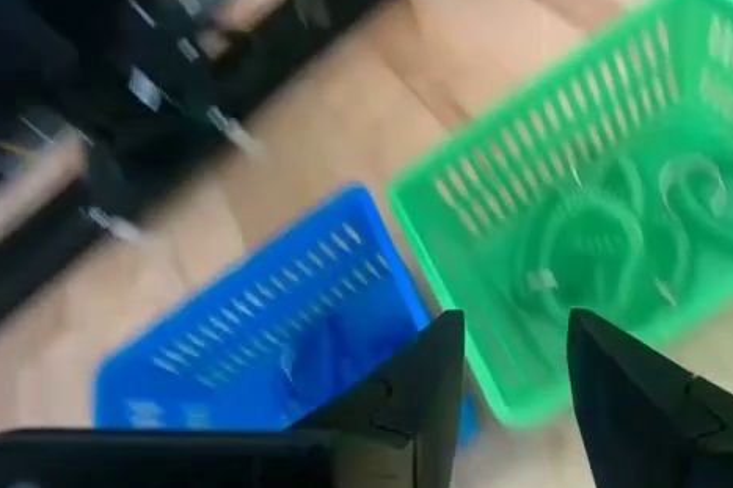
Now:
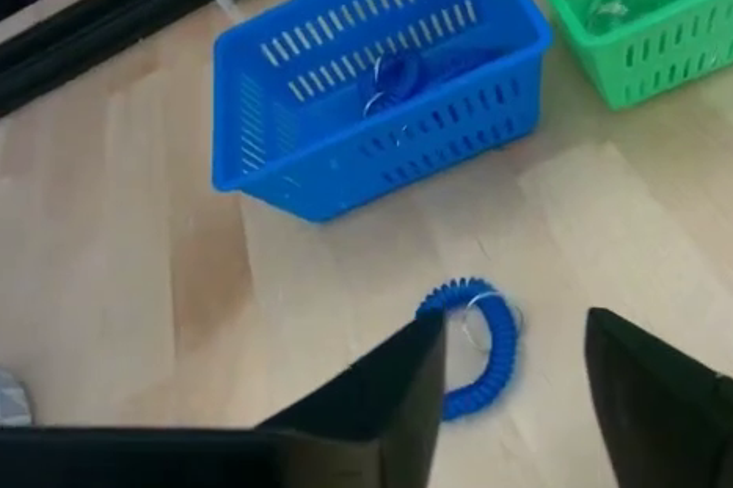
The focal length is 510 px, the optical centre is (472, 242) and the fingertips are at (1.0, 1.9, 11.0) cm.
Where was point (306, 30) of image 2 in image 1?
[199, 332]
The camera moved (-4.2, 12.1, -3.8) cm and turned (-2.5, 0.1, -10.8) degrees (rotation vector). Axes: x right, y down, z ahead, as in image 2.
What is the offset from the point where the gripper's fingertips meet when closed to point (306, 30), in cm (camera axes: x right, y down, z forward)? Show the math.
Match in image 1: (199, 332)
Lens distortion: small
Corrected for the turn = (199, 332) rotated by (2.5, -0.1, 10.8) degrees = (189, 257)
Shift in y = 257 - 30 = 227 px
Pixels from centre = 257 - 242 = 15 px
Depth = (focal length * move down - pixels from centre * move ahead) / shift = (510 * 12.1 - 15 * (-3.8)) / 227 = (6171 - (-57)) / 227 = 6228 / 227 = 27.4 cm
Right of the camera = (x - centre x) * depth / focal length = (306 - 472) * 27.4 / 510 = -8.9 cm
Down from the camera = (y - centre y) * depth / focal length = (30 - 242) * 27.4 / 510 = -11.4 cm
From the fingertips = (right, down, depth) - fingertips = (-8.9, -11.4, 27.4) - (1.0, 1.9, 11.0) = (-9.9, -13.3, 16.4) cm
Between the fingers? no
